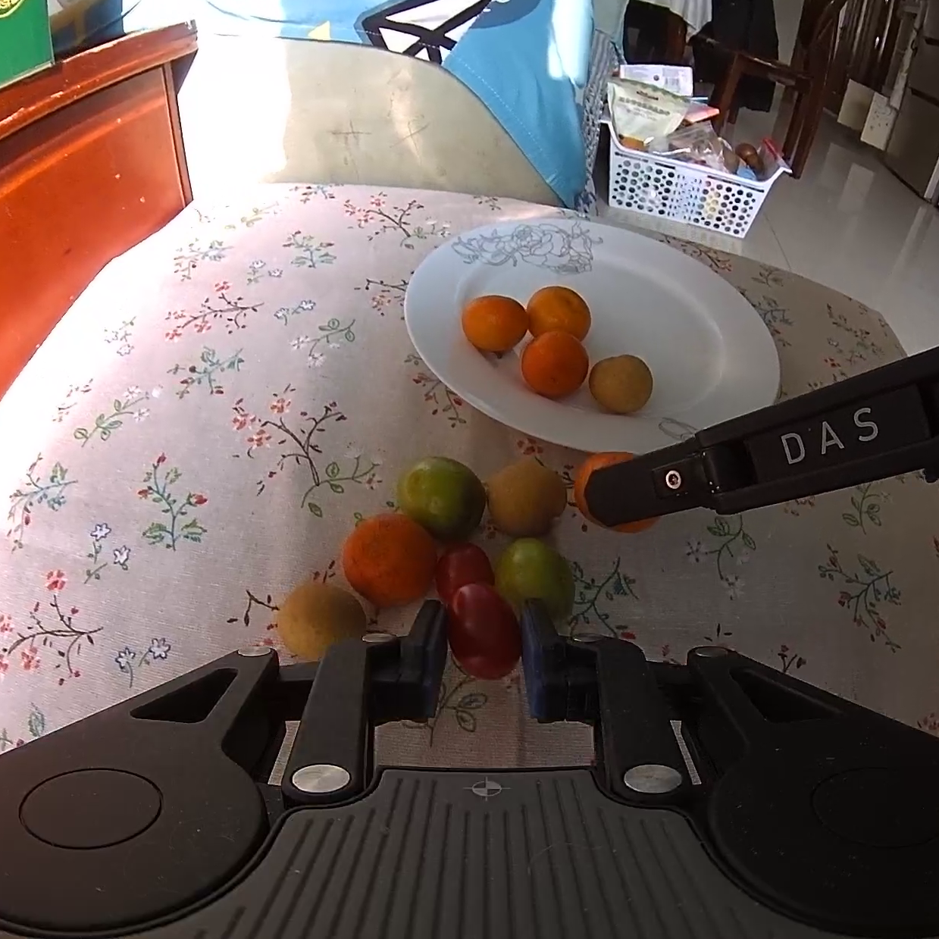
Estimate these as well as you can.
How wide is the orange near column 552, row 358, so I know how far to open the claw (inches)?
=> approx. 1.2 inches
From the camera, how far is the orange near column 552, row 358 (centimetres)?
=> approx. 24.3 centimetres
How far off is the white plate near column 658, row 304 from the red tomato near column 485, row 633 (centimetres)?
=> approx. 25.1 centimetres
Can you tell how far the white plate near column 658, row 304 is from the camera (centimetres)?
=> approx. 31.6 centimetres
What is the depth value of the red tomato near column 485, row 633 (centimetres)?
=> approx. 13.5 centimetres
